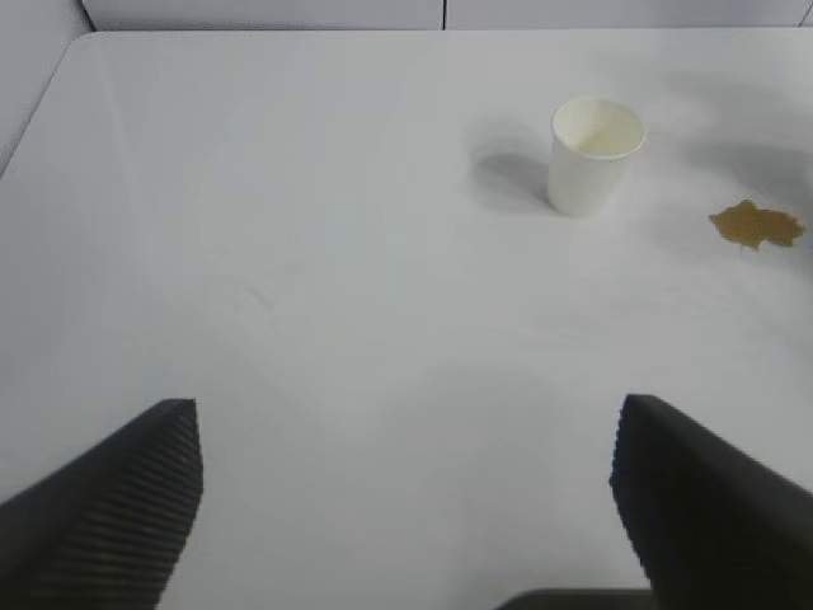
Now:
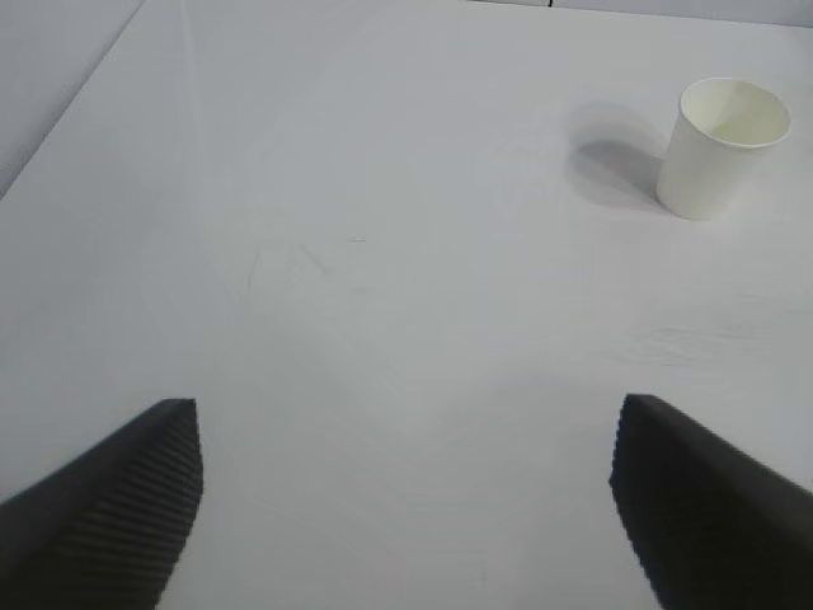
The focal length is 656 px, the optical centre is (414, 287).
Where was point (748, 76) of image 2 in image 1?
[620, 79]
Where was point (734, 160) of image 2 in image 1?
[602, 169]
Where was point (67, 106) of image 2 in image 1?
out of view
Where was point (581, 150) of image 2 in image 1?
[480, 163]
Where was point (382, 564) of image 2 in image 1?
[339, 552]
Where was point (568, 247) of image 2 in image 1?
[474, 255]
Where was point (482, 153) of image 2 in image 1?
[392, 175]
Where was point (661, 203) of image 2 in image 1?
[551, 206]
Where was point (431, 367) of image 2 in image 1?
[365, 377]
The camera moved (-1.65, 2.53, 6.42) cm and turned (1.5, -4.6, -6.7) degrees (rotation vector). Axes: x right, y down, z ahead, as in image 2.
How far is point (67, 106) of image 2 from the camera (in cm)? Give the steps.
Match in image 1: out of view, so can't triangulate
Depth by eye ~ 58.1 cm
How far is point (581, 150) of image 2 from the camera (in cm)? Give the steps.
Match in image 1: (480, 163)
Lens distortion: small
Without the rotation = (480, 163) rotated by (-1.5, 4.6, 6.7) degrees = (546, 191)
Parallax in y = 191 - 150 = 41 px
Pixels from centre = 191 - 287 = -96 px
Depth = (focal length * move down - pixels from centre * move ahead) / parallax = (656 * 2.53 - (-96) * 6.42) / 41 = (1659.68 - (-616.32)) / 41 = 2276 / 41 = 55.5 cm
